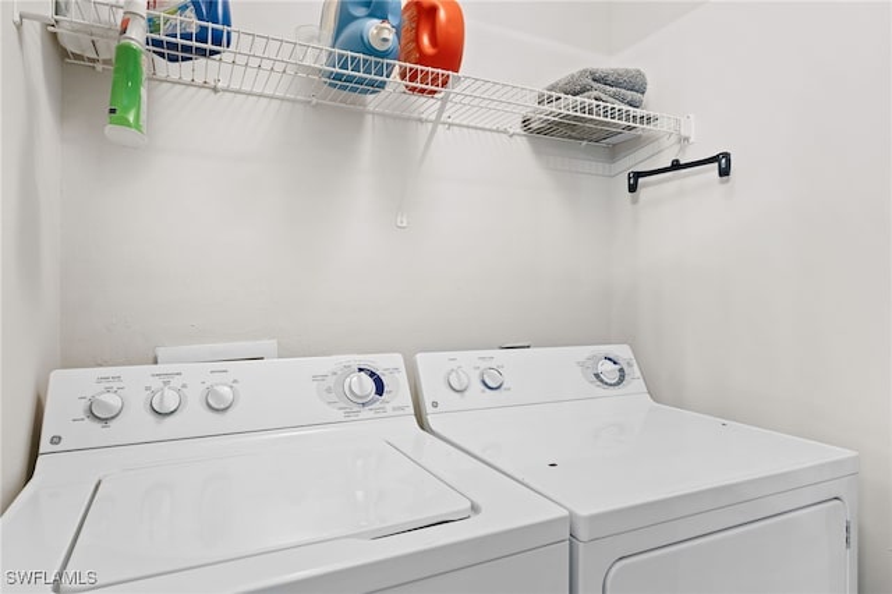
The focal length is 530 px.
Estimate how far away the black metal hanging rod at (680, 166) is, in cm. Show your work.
Edges: (626, 180), (731, 163)
Real span ≈ 31.8 cm
Apparent span = sqrt((731 - 626)^2 + (180 - 163)^2) = 106 px
Distance = focal length * real span / apparent span = 530 * 31.8 / 106 = 159.0 cm
